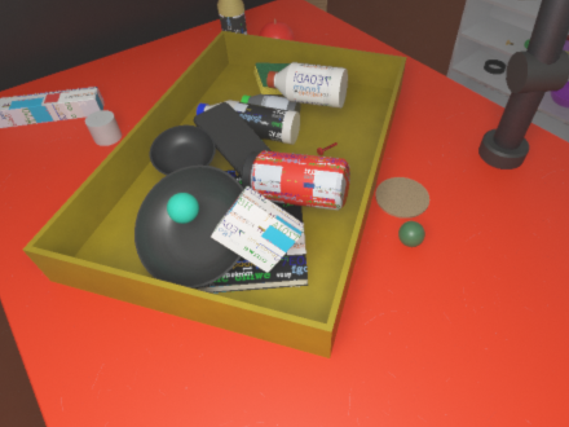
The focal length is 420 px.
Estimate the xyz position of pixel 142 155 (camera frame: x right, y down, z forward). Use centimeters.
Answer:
(-23.9, -9.8, 73.6)

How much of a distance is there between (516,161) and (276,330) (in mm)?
498

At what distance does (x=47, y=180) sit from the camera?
2.450 ft

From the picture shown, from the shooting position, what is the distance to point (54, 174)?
0.756 metres

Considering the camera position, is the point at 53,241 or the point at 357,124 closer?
the point at 53,241

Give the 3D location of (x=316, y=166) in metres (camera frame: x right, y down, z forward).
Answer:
(0.045, -0.066, 0.584)

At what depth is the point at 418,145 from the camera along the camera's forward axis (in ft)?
2.477

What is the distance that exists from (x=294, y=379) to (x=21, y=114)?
2.350ft

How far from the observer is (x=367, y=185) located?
1.949 feet

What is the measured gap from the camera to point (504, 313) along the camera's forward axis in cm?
53.3

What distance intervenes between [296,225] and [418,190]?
0.882ft

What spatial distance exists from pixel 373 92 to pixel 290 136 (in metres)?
0.249

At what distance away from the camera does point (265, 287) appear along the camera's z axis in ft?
1.899

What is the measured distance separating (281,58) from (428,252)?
544 mm

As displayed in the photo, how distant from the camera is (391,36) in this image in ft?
8.647

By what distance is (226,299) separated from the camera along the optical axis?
0.491 meters

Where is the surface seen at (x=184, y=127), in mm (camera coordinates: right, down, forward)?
(-162, -141, 699)

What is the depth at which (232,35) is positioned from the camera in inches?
35.71

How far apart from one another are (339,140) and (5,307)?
1.855 ft
